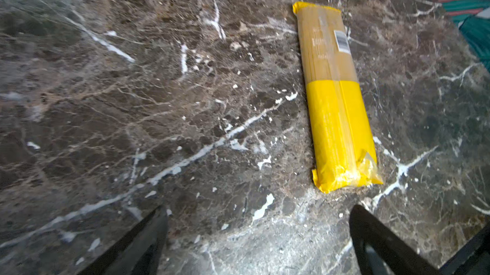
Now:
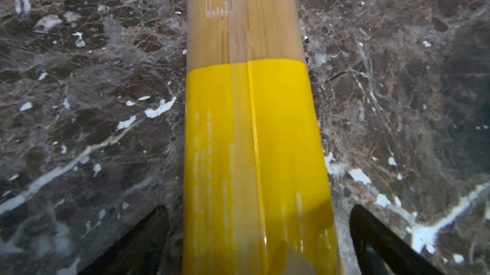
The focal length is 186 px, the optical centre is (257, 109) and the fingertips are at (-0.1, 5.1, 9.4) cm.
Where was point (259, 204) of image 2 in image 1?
[351, 135]
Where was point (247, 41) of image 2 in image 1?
[337, 71]
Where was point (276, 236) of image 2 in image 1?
[360, 147]
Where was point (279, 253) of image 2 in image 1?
[361, 152]
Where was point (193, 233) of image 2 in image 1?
[327, 144]
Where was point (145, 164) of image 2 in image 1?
[289, 120]
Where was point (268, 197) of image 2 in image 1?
[354, 134]
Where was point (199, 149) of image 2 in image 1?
[325, 113]
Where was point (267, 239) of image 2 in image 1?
[356, 147]
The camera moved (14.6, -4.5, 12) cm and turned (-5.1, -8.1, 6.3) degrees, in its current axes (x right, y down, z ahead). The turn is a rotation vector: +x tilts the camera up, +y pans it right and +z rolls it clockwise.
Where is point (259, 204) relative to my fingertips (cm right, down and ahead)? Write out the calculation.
Same point in image 1: (351, 135)
Lens distortion: small
Without the rotation = (351, 135) rotated by (5.1, 8.1, -6.3) degrees = (388, 107)
Shift in x = 388 − 259 = 129 px
Pixels from centre = 388 − 257 = 131 px
Depth = (focal length × move right − pixels from centre × move ahead) ÷ shift = (186 × 14.6 − 131 × 12) ÷ 129 = (2715.6 − 1572) ÷ 129 = 1143.6 ÷ 129 = 8.9 cm
Right of the camera ≈ 0.1 cm
Down from the camera ≈ 4.3 cm
Offset = (right, down, depth) − fingertips = (0.1, 4.3, 8.9) − (-0.1, 5.1, 9.4) = (0.2, -0.8, -0.5) cm
Is that point where the fingertips would close? yes
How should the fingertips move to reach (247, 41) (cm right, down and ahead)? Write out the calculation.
Same point in image 1: (337, 71)
Lens distortion: small
Without the rotation = (337, 71) rotated by (5.1, 8.1, -6.3) degrees = (367, 39)
Shift in x = 367 − 247 = 120 px
Pixels from centre = 367 − 257 = 110 px
Depth = (focal length × move right − pixels from centre × move ahead) ÷ shift = (186 × 14.6 − 110 × 12) ÷ 120 = (2715.6 − 1320) ÷ 120 = 1395.6 ÷ 120 = 11.6 cm
Right of the camera ≈ -0.7 cm
Down from the camera ≈ -4.0 cm
Offset = (right, down, depth) − fingertips = (-0.7, -4.0, 11.6) − (-0.1, 5.1, 9.4) = (-0.6, -9.1, 2.2) cm
Is that point where the fingertips would close? no
